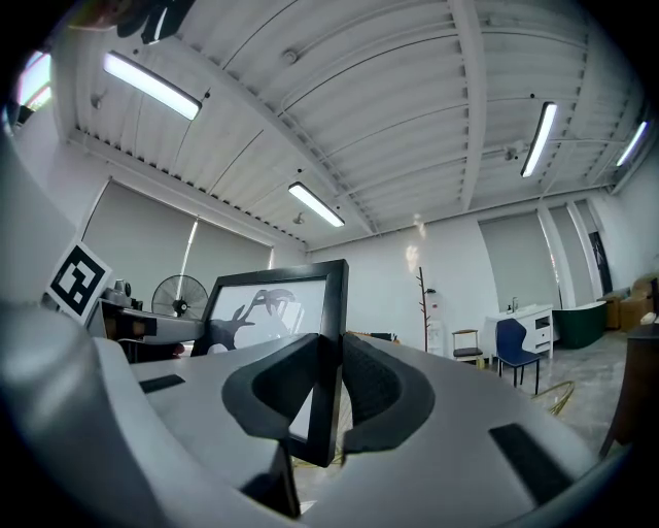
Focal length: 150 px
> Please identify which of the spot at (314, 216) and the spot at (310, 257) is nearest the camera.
spot at (314, 216)
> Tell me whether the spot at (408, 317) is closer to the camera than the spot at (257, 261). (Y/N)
Y.
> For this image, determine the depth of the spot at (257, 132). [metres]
1.36
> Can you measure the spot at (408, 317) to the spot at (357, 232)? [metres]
2.04
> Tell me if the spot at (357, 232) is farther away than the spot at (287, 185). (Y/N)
Y.
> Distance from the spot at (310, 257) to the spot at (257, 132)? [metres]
3.29
